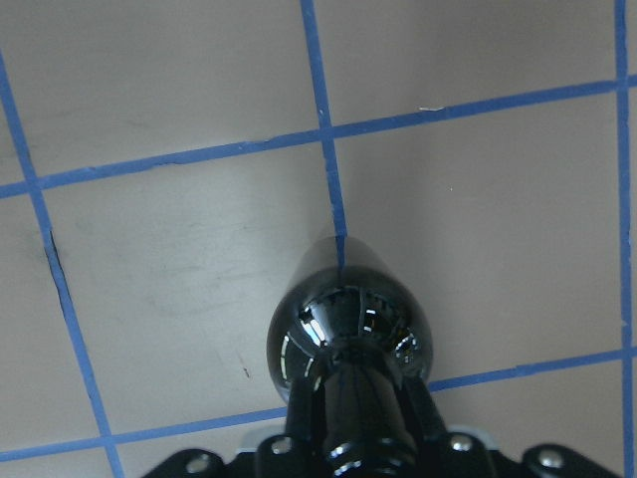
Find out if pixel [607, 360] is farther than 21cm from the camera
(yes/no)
yes

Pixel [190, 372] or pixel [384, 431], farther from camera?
pixel [190, 372]

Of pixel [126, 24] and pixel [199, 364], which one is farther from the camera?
pixel [199, 364]

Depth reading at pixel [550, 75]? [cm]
approximately 36.5cm

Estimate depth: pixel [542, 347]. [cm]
approximately 41.4cm

